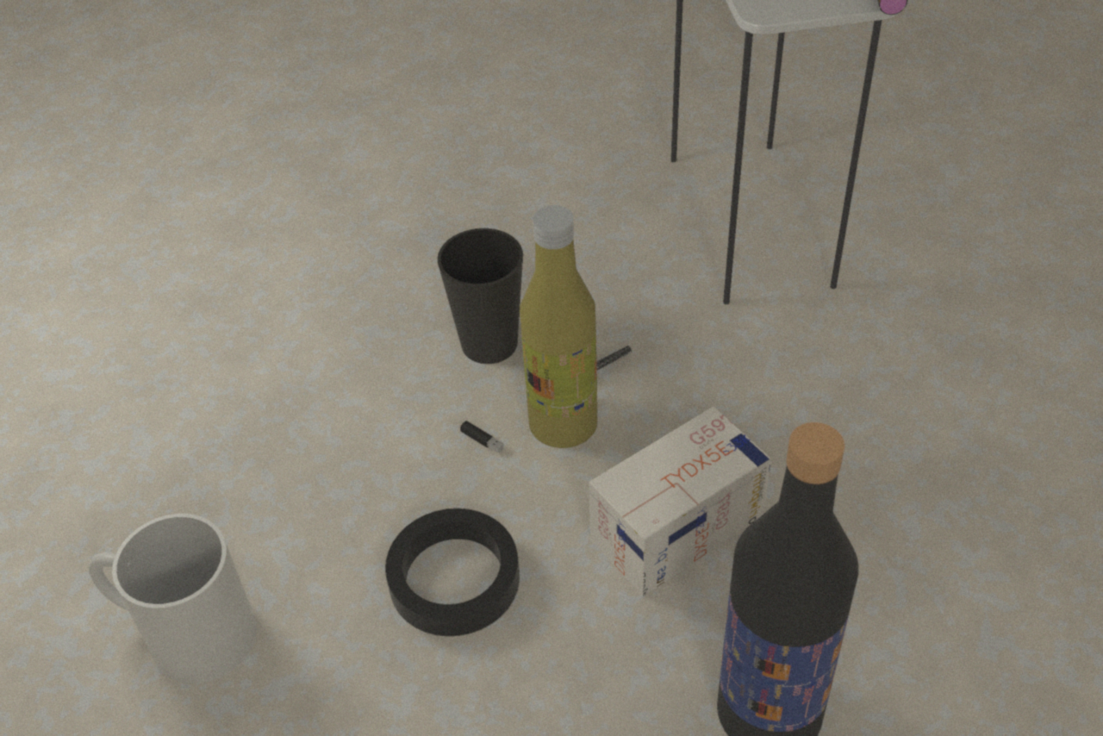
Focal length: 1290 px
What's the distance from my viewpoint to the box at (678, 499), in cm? approximately 96 centimetres
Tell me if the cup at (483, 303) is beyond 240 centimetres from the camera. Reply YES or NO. NO
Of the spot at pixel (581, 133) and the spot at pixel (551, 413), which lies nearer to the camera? the spot at pixel (551, 413)
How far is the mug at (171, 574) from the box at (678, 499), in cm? approximately 39 centimetres
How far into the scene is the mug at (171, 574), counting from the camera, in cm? approximately 98 centimetres
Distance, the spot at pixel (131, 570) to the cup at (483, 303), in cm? approximately 36 centimetres
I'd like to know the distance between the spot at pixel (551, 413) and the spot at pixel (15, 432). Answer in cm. approximately 48 centimetres
